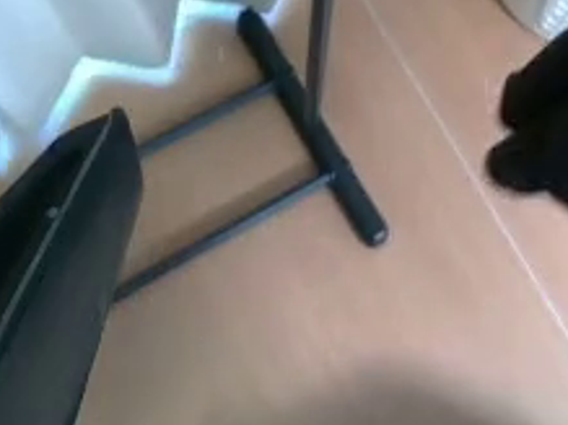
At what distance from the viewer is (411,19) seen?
1.328m

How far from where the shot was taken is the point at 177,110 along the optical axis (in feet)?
4.260

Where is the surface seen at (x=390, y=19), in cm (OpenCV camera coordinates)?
(17.2, -30.8, 132.8)

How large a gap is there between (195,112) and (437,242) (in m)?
0.408

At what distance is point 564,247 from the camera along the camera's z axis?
4.068 feet

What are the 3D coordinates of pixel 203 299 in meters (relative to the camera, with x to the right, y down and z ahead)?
(-0.107, 0.120, 1.231)

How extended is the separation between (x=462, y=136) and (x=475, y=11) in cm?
21.5

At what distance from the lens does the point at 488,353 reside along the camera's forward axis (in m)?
1.207

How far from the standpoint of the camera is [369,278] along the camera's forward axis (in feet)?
4.046

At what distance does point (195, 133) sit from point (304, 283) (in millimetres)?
277

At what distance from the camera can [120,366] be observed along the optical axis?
121.2cm

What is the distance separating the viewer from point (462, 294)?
1226 mm

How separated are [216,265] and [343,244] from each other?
184mm

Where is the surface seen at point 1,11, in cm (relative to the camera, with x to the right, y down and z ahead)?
(-30.9, -22.6, 98.4)

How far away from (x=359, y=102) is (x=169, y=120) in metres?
0.285

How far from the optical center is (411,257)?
123.9 cm

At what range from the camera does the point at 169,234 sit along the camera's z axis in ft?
4.111
